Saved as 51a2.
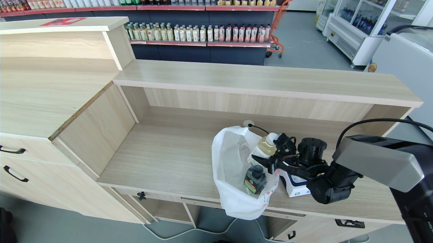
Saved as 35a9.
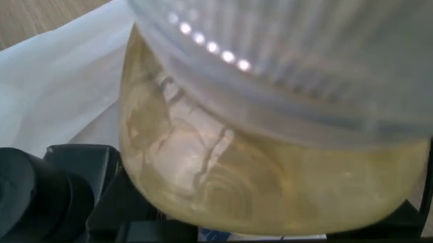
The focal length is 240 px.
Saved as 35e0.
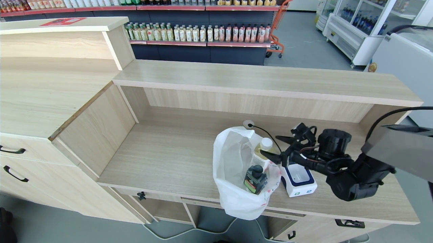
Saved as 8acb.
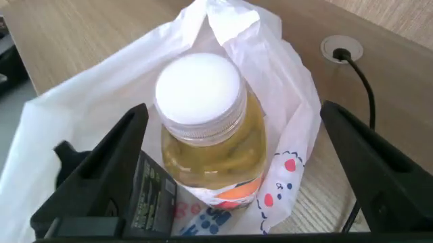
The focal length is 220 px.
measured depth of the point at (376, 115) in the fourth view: 25.5 centimetres
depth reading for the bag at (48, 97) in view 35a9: 19.7 centimetres
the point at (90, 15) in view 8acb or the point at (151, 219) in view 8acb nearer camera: the point at (151, 219) in view 8acb
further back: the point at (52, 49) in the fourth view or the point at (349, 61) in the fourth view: the point at (52, 49) in the fourth view
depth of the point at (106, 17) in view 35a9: 20.6 centimetres
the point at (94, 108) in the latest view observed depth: 26.4 centimetres
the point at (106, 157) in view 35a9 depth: 13.7 centimetres
